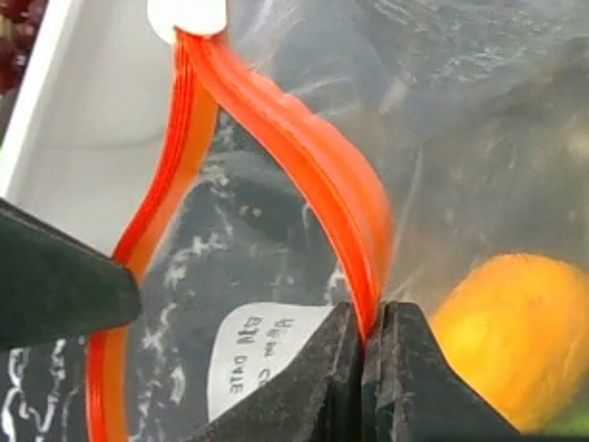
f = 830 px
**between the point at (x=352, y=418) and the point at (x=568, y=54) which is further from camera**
point at (x=568, y=54)

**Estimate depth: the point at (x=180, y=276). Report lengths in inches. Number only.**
22.0

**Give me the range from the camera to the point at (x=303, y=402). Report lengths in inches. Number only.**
3.9

